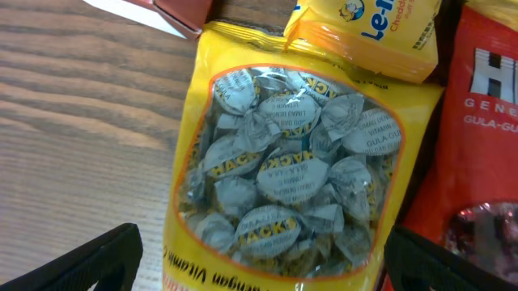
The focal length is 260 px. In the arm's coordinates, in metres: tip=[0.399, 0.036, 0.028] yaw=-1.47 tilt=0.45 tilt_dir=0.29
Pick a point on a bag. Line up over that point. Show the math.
Bag: at (303, 129)
Going straight down, the gripper lands at: (258, 236)
Offset right in the image ≈ 0.016 m
Offset up in the image ≈ 0.040 m
Image right, in the arm's axes = (cos(yaw), sin(yaw)) = (cos(-1.47), sin(-1.47)) = (0.101, -0.995)
Image up, in the arm's axes = (-sin(yaw), cos(yaw)) = (0.995, 0.101)
Move = offset right × image right + offset up × image up = 0.016 × (0.101, -0.995) + 0.040 × (0.995, 0.101) = (0.041, -0.012) m
Target = tip + move = (0.399, 0.036) + (0.041, -0.012) = (0.440, 0.024) m
Distance to move = √(0.041² + (-0.012)²) = 0.043 m
Already lined up (within 0.02 m)? 0.043 ≥ 0.02, so no
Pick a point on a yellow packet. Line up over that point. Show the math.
Yellow packet: at (378, 31)
Going straight down, the gripper lands at: (258, 236)
Offset right in the image ≈ 0.045 m
Offset up in the image ≈ 0.079 m
Image right, in the arm's axes = (cos(yaw), sin(yaw)) = (cos(-1.47), sin(-1.47)) = (0.101, -0.995)
Image up, in the arm's axes = (-sin(yaw), cos(yaw)) = (0.995, 0.101)
Move = offset right × image right + offset up × image up = 0.045 × (0.101, -0.995) + 0.079 × (0.995, 0.101) = (0.083, -0.037) m
Target = tip + move = (0.399, 0.036) + (0.083, -0.037) = (0.482, -0.001) m
Distance to move = √(0.083² + (-0.037)²) = 0.091 m
Already lined up (within 0.02 m)? 0.091 ≥ 0.02, so no
